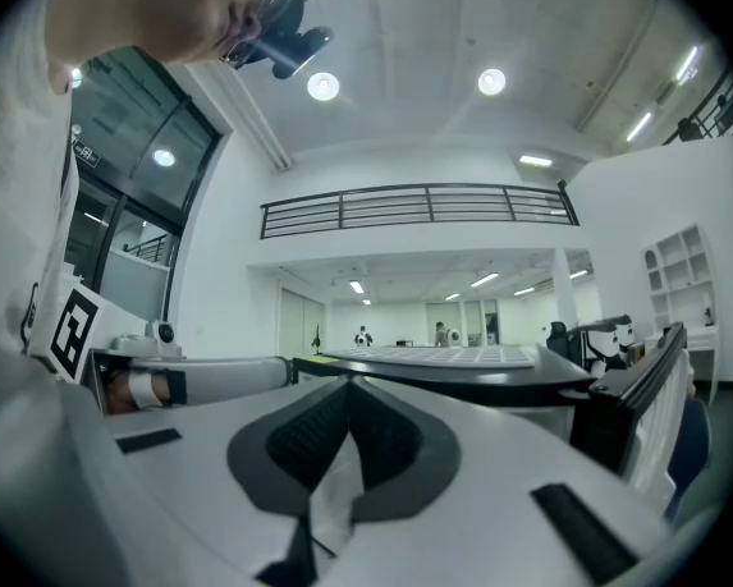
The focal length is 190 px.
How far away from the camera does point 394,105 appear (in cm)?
303.3

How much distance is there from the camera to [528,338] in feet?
23.179

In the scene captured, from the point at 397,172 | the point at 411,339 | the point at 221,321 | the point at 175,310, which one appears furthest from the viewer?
the point at 411,339

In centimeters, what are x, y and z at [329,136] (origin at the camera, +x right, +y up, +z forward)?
(-81.8, 365.6, 364.0)

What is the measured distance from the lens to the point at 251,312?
11.658ft

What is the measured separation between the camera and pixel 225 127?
2.471 meters

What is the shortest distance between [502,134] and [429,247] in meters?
4.018

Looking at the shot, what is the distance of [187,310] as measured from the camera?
6.871ft

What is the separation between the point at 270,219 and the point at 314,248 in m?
1.529

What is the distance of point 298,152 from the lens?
3.979 m

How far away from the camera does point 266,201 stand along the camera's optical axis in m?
3.986

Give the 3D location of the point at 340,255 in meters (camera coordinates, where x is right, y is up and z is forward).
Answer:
(-0.432, 0.651, 3.210)

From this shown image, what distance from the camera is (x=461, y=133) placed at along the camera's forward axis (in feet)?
11.827

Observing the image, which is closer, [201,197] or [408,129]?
[201,197]

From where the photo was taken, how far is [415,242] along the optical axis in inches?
123.90

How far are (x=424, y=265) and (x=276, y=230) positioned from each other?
322.6 centimetres

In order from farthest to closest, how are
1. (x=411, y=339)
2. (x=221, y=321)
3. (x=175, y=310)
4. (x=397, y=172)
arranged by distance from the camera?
(x=411, y=339), (x=397, y=172), (x=221, y=321), (x=175, y=310)

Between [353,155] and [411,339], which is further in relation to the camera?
[411,339]

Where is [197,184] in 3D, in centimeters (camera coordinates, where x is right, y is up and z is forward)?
(-288.7, 185.0, 233.0)

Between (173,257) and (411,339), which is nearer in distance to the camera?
(173,257)

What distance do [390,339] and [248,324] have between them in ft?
19.418

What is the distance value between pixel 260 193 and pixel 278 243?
1570 millimetres

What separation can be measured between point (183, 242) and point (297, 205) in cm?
237.2
